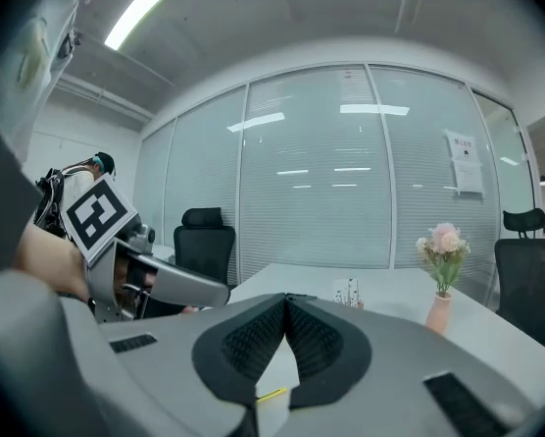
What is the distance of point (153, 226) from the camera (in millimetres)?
1698

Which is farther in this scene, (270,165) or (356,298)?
(270,165)

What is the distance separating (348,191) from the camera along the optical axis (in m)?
0.869

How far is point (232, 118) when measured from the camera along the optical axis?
1.238 meters

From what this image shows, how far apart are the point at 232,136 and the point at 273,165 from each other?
533 millimetres

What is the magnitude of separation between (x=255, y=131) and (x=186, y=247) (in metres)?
1.111

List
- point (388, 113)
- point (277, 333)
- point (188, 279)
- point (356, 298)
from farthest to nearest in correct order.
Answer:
point (388, 113) > point (356, 298) > point (188, 279) > point (277, 333)

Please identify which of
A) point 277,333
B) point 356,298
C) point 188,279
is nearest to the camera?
point 277,333

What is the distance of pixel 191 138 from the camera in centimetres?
144.6

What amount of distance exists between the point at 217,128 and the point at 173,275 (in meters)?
1.582

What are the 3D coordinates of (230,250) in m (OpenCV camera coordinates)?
(-0.328, 0.252, 1.131)

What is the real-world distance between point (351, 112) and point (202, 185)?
1.398 metres

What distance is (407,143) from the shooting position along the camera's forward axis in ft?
2.320

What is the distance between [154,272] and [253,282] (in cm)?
64.0

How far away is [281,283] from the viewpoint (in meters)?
0.691

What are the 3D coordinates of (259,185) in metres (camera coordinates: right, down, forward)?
(-0.102, -0.253, 1.107)

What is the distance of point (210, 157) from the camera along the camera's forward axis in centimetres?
131.5

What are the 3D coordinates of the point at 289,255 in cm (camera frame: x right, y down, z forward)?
(11.8, 26.2, 101.1)

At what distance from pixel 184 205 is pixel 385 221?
5.763 ft

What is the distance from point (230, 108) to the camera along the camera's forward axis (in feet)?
4.128

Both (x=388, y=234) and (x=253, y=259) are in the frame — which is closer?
(x=388, y=234)

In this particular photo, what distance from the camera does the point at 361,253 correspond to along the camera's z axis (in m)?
0.831

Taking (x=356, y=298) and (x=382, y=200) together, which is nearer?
(x=356, y=298)
